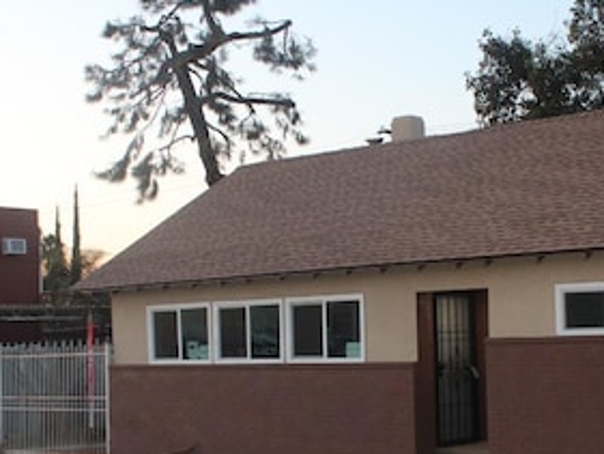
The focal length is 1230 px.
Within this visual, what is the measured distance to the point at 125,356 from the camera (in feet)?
65.9

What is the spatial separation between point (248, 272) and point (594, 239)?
220 inches

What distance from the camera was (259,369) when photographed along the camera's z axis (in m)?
17.8

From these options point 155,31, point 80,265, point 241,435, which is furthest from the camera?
point 80,265

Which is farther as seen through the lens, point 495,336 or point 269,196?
point 269,196

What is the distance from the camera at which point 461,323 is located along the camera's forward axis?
1723 cm

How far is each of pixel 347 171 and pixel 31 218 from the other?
48.5ft

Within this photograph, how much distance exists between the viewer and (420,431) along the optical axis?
15.9 m

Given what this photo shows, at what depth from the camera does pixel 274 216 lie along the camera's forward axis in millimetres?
19960

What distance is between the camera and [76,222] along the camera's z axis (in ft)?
245

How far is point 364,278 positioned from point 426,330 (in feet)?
3.69

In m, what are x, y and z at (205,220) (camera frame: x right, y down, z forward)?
(-1.65, -0.11, 21.20)

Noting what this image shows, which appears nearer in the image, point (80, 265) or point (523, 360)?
point (523, 360)

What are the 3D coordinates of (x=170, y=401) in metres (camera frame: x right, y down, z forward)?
(-2.03, 2.71, 19.13)

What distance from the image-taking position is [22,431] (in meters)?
21.8

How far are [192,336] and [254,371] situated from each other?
1.66 m

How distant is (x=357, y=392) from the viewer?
16477 millimetres

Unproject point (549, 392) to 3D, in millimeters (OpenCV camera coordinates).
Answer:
(2918, 1953, 14356)

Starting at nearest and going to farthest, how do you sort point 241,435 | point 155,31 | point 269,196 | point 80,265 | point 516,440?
point 516,440, point 241,435, point 269,196, point 155,31, point 80,265

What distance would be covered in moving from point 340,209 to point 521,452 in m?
5.57

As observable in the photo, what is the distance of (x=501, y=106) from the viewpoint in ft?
117

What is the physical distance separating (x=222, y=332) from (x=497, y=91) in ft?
63.0
